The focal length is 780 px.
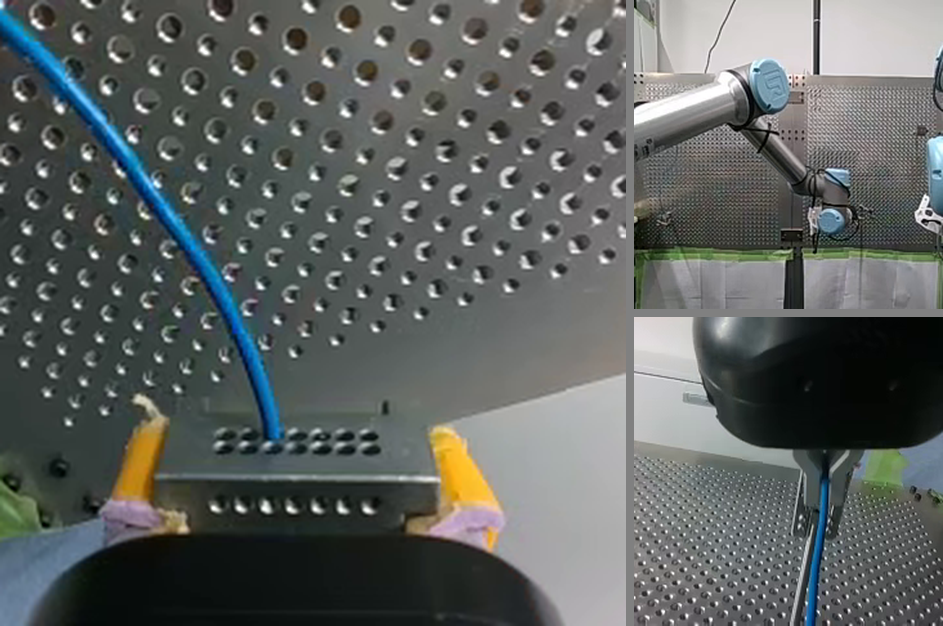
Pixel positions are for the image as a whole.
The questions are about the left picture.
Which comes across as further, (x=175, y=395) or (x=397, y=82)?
(x=175, y=395)

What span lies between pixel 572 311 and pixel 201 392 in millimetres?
175

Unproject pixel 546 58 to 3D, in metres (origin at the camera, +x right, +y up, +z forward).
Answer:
(0.085, 0.092, 0.293)

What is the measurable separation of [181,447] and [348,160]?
8.38 inches

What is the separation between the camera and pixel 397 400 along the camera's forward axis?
1.257ft

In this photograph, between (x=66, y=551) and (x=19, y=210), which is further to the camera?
(x=66, y=551)

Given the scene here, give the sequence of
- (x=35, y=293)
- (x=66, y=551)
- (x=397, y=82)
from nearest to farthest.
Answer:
1. (x=397, y=82)
2. (x=35, y=293)
3. (x=66, y=551)

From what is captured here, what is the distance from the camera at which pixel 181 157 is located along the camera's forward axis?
12.16 inches

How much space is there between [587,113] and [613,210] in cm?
4.5

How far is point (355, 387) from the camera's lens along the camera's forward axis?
1.236ft

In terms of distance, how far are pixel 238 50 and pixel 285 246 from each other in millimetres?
82

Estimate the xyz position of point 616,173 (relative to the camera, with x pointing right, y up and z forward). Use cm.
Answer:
(12.0, 5.5, 31.6)

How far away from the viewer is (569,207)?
1.074ft

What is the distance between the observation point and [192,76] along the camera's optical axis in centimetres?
29.3

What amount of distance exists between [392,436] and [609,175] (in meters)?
0.236

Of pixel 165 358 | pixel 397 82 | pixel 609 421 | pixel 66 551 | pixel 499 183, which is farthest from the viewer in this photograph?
pixel 66 551

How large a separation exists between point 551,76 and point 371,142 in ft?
0.226

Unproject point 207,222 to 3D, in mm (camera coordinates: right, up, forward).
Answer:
(-44, 37, 325)

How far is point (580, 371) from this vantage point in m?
0.373

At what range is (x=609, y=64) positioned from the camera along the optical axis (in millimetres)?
292

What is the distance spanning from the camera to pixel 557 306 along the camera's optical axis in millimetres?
352

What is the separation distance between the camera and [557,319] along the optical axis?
35.7 centimetres

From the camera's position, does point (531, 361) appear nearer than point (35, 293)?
No
